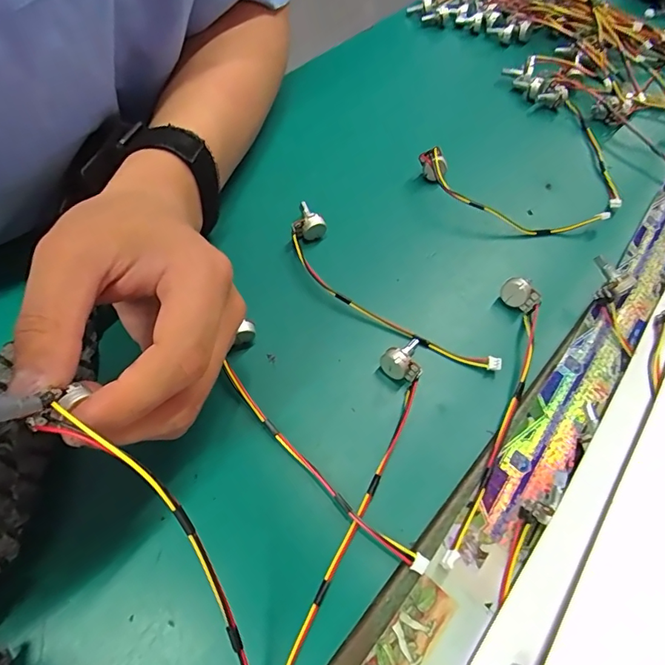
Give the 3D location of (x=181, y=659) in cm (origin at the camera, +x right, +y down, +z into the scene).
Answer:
(-6.1, 13.3, 18.5)

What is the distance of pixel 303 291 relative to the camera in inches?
11.13

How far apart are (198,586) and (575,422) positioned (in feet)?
0.653

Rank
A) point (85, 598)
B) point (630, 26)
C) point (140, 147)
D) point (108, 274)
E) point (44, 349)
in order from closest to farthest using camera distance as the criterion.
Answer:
point (44, 349)
point (108, 274)
point (85, 598)
point (140, 147)
point (630, 26)

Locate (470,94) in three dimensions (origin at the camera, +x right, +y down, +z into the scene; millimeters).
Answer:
(133, -228, 436)

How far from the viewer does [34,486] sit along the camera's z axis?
0.202m

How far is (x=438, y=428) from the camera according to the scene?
242 mm

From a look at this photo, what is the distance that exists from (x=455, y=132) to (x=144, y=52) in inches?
11.54

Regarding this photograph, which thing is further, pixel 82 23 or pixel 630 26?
pixel 630 26

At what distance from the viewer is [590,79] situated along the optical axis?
1.268 ft

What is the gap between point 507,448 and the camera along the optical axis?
0.735 ft

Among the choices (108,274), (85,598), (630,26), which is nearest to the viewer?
(108,274)

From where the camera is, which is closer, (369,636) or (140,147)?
(369,636)

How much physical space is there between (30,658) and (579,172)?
447 mm

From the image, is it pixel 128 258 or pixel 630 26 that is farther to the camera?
pixel 630 26

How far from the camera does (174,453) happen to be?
22.7cm

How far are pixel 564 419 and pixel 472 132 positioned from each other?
30.9 centimetres

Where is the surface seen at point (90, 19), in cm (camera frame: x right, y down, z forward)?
(-11.0, -14.2, 20.6)

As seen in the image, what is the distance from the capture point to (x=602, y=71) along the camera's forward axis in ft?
1.285

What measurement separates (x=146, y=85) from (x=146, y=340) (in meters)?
0.170

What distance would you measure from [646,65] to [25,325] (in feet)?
1.738

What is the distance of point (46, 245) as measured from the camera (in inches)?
6.67

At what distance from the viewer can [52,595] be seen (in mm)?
195
